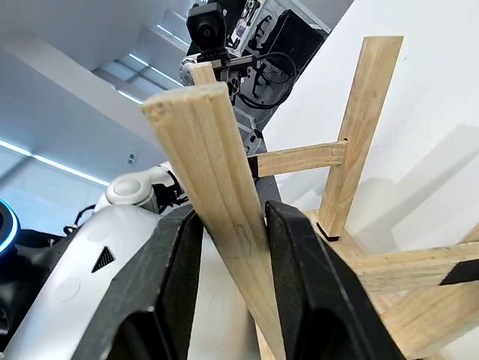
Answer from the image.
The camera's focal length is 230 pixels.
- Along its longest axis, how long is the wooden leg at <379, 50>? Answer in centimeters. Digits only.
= 20.8
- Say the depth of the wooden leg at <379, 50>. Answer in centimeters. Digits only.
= 18.5
